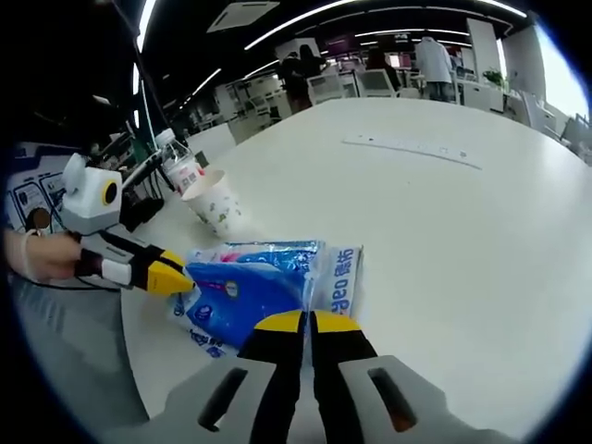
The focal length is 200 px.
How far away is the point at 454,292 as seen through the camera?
124mm

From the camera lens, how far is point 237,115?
186.36 inches

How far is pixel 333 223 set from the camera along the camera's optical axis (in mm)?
228

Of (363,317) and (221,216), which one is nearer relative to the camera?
(363,317)

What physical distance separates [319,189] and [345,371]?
0.843 feet

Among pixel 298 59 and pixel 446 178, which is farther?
pixel 298 59

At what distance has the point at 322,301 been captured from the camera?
0.486ft

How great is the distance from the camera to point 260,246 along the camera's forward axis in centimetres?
18.8

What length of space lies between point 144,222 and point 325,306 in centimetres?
60.4

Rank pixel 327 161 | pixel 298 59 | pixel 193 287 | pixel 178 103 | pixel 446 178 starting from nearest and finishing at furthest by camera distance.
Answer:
pixel 193 287
pixel 446 178
pixel 327 161
pixel 298 59
pixel 178 103

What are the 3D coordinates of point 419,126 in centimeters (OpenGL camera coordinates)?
(29.0, 24.9, -38.8)

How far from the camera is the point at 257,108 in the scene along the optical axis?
4.26m

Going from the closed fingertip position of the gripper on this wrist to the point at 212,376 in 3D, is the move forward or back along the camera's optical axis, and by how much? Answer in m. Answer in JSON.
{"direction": "back", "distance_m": 0.082}

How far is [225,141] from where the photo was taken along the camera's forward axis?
1.82 metres

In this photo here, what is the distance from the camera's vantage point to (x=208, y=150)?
1.73m

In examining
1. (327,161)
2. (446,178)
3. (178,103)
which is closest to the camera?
(446,178)

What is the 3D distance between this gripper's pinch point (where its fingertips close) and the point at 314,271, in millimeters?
28

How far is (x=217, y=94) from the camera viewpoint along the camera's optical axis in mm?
4243

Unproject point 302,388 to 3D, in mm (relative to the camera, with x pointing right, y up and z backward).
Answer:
(-2, -123, -108)

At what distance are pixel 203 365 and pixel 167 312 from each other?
0.08 m

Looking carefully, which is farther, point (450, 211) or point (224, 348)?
point (450, 211)

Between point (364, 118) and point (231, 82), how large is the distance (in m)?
5.68

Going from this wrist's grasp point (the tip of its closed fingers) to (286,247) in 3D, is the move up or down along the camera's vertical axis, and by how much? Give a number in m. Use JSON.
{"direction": "up", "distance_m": 0.035}

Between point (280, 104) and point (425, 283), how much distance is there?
4470 mm

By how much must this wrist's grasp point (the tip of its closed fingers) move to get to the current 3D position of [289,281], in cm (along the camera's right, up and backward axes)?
(-2.2, 1.3, -1.2)

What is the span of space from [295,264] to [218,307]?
8.1 cm

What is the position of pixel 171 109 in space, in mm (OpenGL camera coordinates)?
(-3762, 3239, -3819)
